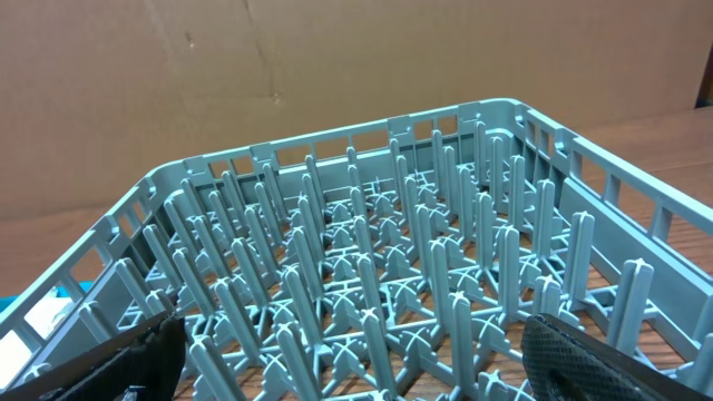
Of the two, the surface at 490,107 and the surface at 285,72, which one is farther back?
the surface at 285,72
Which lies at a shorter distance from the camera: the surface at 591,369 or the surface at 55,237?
the surface at 591,369
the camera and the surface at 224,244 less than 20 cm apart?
no
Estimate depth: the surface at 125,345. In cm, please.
7.2 cm
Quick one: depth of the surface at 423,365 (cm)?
26.4 cm
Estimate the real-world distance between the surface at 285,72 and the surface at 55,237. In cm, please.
47.4 cm
